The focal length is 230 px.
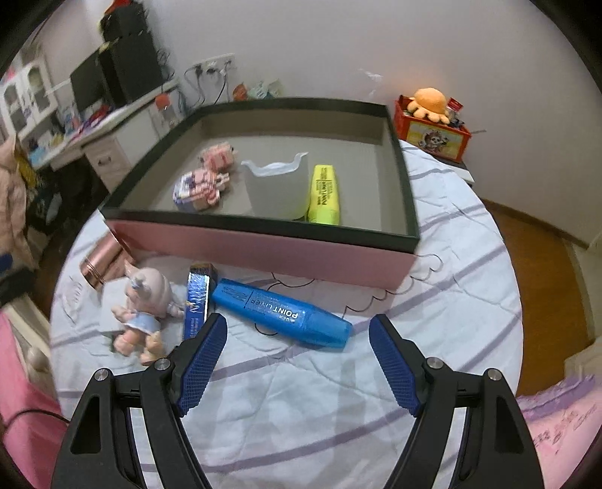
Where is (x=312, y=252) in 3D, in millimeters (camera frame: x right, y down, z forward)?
(10, -4, 152)

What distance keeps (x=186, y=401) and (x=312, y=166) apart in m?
0.26

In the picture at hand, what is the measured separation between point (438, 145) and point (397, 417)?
3.393 ft

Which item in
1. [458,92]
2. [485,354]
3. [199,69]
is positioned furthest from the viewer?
[199,69]

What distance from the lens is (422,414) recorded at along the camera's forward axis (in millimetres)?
50

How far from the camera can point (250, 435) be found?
0.12m

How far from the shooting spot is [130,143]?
0.75 m

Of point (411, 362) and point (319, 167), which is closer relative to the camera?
point (411, 362)

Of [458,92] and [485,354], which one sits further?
[458,92]

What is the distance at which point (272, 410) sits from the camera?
4.96 inches

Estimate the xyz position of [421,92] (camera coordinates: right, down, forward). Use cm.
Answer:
(51.7, -68.6, 67.5)

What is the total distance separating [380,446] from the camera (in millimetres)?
105

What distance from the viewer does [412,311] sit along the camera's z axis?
157mm

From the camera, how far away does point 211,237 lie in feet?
0.53

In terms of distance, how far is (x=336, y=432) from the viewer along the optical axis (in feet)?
0.38

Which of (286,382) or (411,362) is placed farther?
(286,382)

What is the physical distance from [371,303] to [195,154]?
0.31m

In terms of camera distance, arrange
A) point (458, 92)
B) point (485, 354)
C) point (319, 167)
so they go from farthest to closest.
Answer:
point (458, 92)
point (319, 167)
point (485, 354)

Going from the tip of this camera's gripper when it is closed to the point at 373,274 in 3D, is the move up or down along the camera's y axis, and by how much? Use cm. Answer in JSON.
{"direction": "up", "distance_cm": 2.4}

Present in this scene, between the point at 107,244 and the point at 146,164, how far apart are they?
0.374ft

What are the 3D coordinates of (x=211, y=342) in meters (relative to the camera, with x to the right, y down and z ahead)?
(-0.038, 0.037, 0.092)

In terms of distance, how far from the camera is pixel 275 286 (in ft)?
0.58

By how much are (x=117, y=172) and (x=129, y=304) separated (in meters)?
1.09

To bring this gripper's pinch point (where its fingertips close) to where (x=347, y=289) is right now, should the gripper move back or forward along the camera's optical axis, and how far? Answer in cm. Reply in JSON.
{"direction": "forward", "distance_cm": 4.4}

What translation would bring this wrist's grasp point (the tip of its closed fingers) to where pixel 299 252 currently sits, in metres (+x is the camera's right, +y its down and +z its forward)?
(0.001, -0.040, 0.027)

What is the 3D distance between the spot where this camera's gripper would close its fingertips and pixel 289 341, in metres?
0.03

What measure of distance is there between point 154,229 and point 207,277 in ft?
0.21
